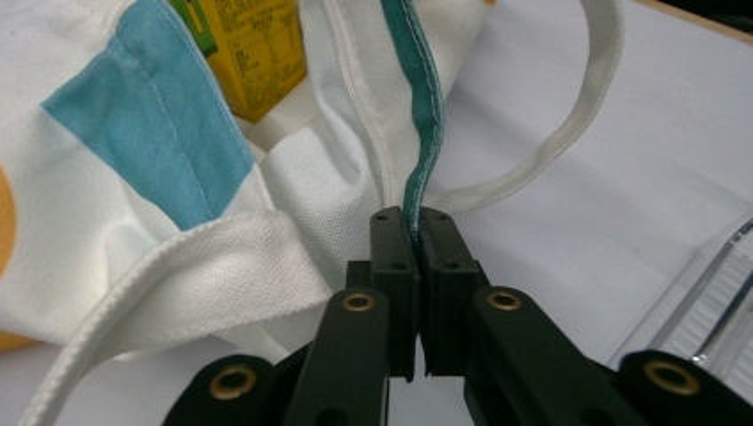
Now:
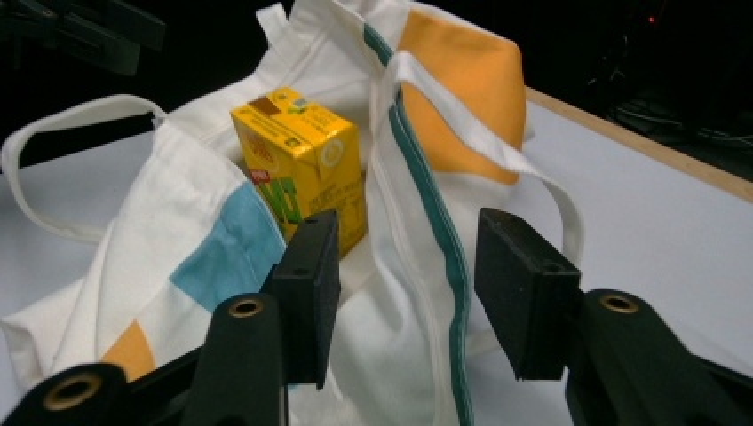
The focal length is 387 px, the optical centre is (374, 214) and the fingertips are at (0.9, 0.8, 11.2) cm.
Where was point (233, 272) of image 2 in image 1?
[134, 105]
